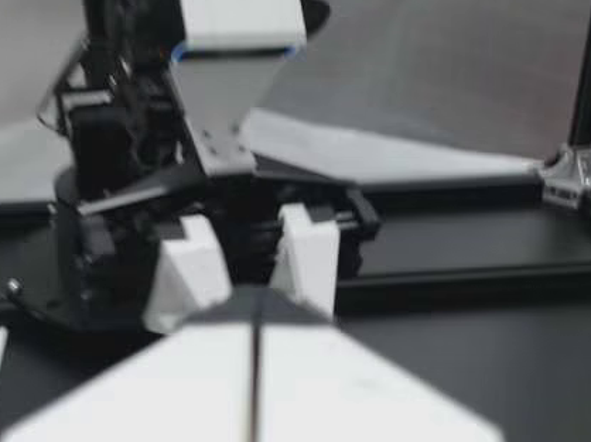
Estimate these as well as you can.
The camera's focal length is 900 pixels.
Q: Which is nearest the camera out of the spot at pixel x=570, y=367 and the spot at pixel x=381, y=57?
A: spot at pixel x=570, y=367
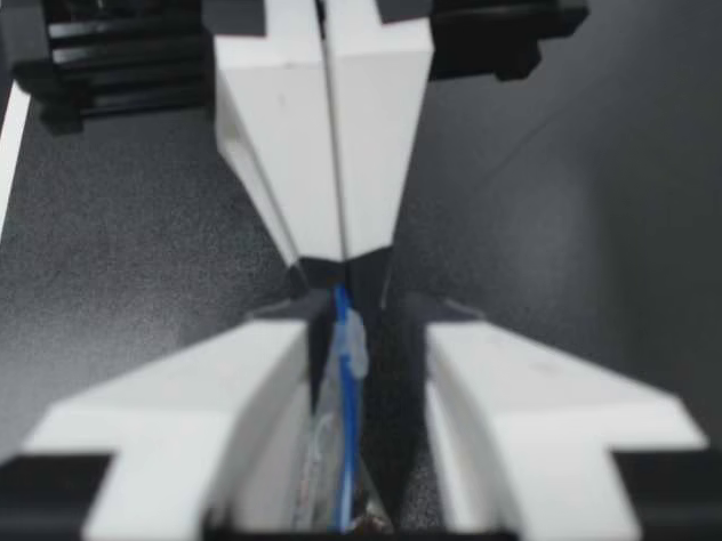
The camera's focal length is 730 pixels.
Q: Which is nearest the camera out of the spot at pixel x=49, y=393 and the spot at pixel x=246, y=126?
A: spot at pixel x=246, y=126
